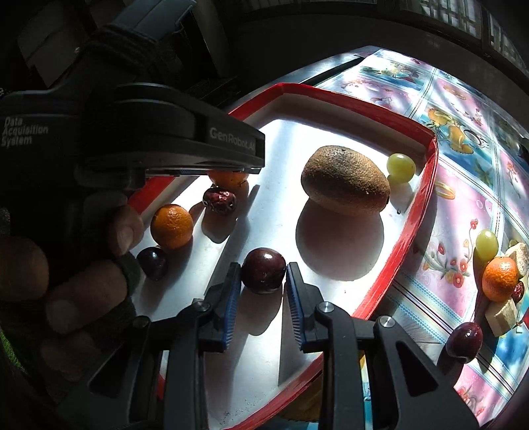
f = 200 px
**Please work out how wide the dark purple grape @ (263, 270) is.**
2.5 cm.

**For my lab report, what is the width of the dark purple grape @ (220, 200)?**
2.0 cm.

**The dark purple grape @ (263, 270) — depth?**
11.1 cm.

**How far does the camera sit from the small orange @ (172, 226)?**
13.9 cm.

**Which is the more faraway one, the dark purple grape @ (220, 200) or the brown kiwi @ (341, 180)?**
The dark purple grape.

